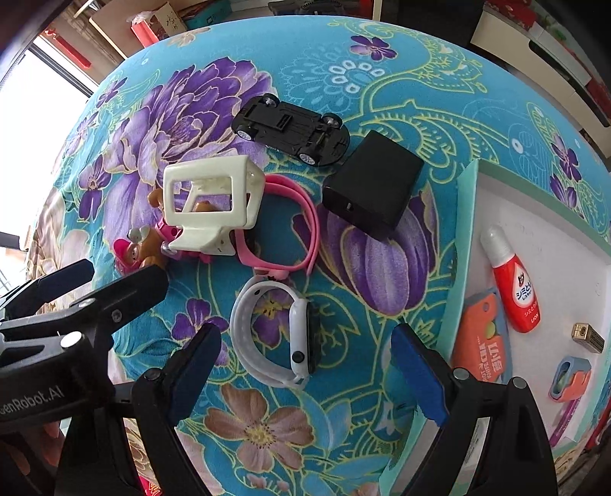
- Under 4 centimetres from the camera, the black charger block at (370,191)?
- nope
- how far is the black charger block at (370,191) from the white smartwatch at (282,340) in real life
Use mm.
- 96 millimetres
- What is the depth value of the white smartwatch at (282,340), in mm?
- 133 millimetres
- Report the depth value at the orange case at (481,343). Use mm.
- 97 millimetres
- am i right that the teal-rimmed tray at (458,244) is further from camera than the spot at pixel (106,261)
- nope
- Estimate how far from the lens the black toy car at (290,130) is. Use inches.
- 4.8 inches
